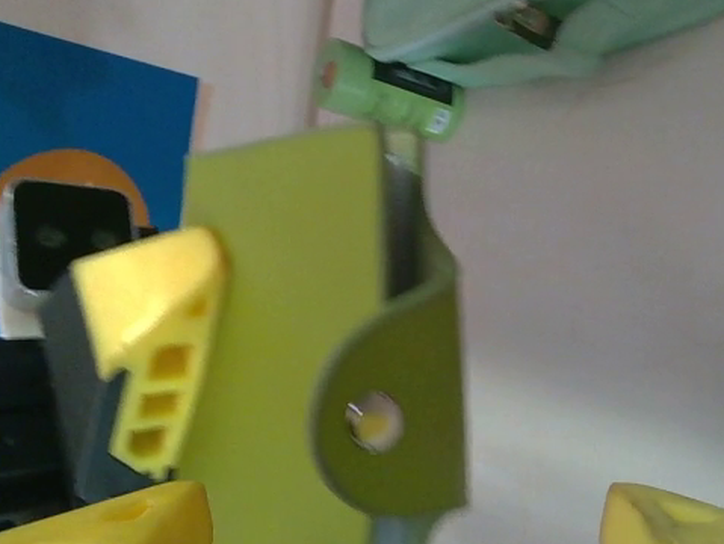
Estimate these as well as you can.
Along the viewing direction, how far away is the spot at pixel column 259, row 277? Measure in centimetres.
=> 13.3 cm
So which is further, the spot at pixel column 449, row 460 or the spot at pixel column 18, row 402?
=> The spot at pixel column 18, row 402
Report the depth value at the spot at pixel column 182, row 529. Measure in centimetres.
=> 8.4 cm
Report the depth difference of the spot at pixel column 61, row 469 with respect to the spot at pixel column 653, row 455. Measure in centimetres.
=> -11.2 cm
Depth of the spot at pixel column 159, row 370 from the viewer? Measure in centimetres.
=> 14.5 cm
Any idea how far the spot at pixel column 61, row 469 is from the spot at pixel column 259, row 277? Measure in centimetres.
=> 9.1 cm
